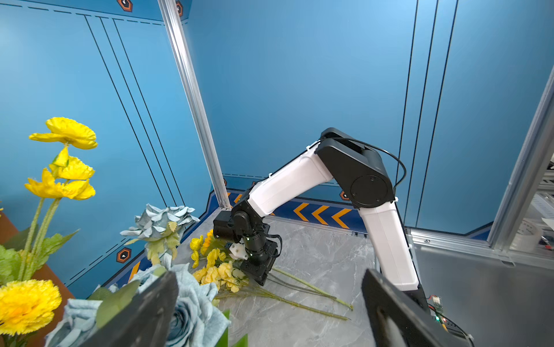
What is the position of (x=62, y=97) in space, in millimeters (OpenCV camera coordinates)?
(-525, -172, 486)

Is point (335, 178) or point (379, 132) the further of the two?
point (379, 132)

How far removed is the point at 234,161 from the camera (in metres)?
0.893

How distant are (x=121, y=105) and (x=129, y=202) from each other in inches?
11.42

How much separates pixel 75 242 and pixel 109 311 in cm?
53.0

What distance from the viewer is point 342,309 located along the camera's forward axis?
49.3 cm

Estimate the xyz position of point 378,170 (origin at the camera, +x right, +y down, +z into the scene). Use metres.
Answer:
(0.163, 0.001, 0.293)

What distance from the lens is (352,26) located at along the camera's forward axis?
504 millimetres

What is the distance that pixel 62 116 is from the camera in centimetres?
48.8

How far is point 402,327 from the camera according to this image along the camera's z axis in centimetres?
7.4

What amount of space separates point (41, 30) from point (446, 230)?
1209 millimetres

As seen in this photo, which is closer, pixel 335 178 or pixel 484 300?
pixel 335 178

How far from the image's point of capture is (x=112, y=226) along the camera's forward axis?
600 mm

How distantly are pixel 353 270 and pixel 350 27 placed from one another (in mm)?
636

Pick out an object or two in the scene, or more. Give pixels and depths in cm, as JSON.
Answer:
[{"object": "grey-blue roses", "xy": [192, 308], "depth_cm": 17.7}]

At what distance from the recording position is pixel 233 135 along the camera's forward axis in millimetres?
830

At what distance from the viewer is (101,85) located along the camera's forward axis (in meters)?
0.554
